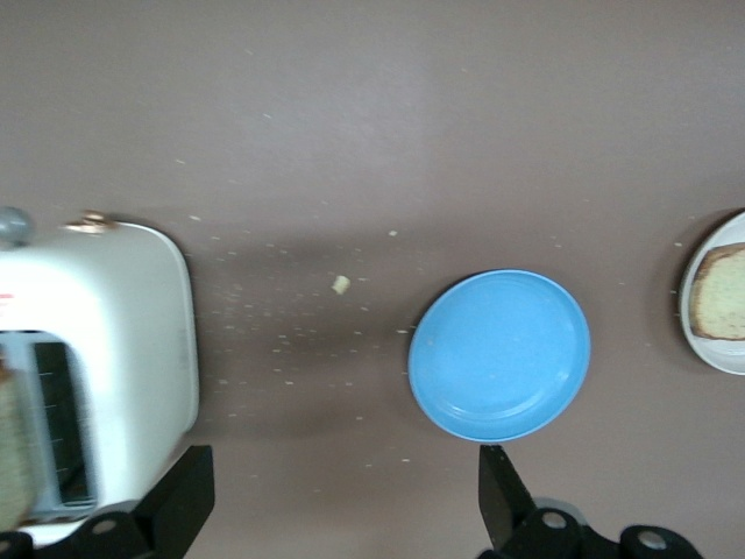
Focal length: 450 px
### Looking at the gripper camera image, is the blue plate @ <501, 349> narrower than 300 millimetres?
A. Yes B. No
A.

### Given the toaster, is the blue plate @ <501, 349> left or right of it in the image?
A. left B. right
B.

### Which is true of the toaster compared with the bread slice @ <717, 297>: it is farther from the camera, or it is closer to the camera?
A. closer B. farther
A.

